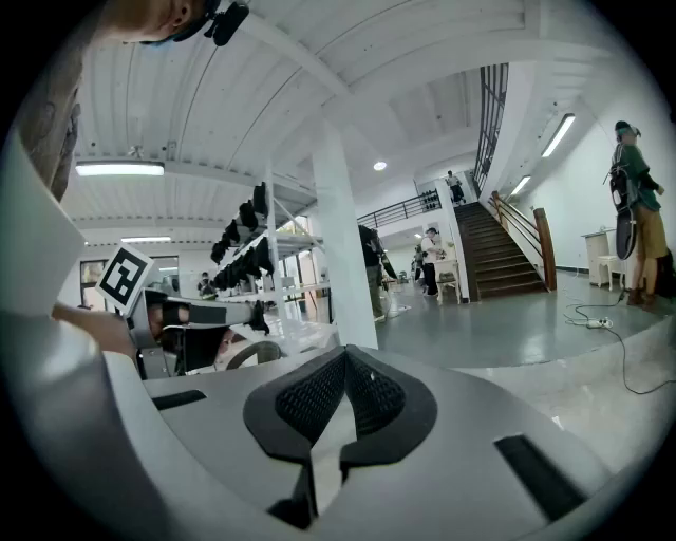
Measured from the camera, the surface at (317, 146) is 127 centimetres away.
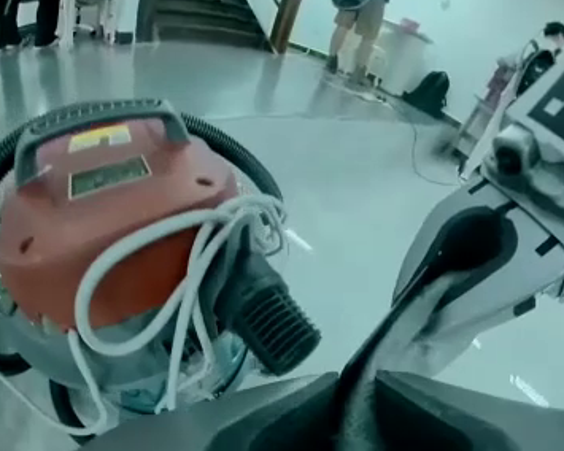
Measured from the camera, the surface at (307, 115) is 85 centimetres away.
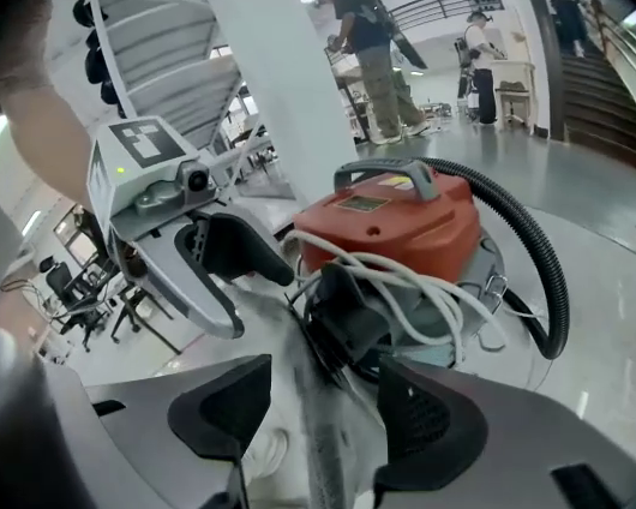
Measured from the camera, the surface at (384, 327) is 14 centimetres away.
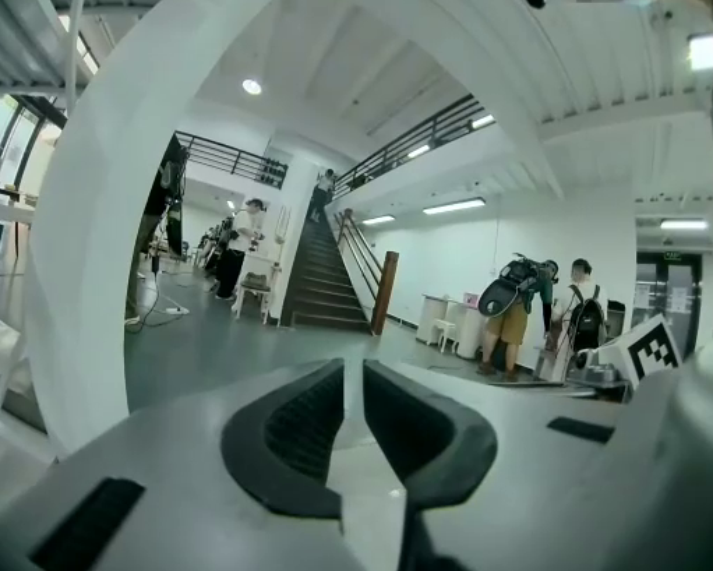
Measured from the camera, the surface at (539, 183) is 213 centimetres away.
